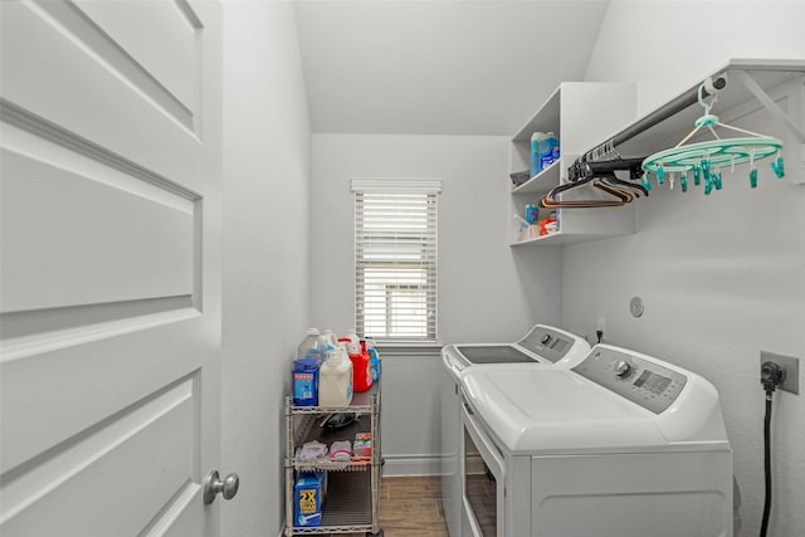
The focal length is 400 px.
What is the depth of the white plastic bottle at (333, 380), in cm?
184.1
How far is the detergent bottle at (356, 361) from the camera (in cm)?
210.7
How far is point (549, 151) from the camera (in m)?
2.09
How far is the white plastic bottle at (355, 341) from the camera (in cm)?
216.4
